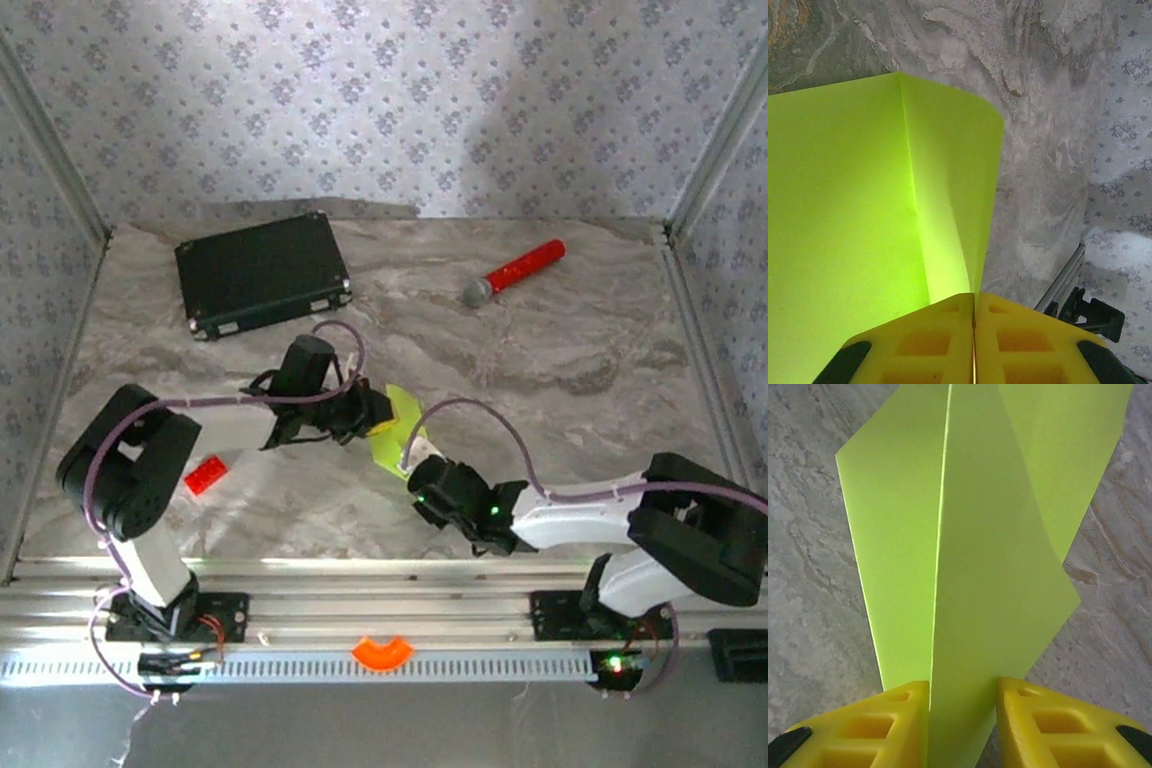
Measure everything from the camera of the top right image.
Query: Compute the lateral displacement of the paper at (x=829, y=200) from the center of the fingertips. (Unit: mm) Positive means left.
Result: 53
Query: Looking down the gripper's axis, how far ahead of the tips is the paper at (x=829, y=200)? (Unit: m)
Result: 0.033
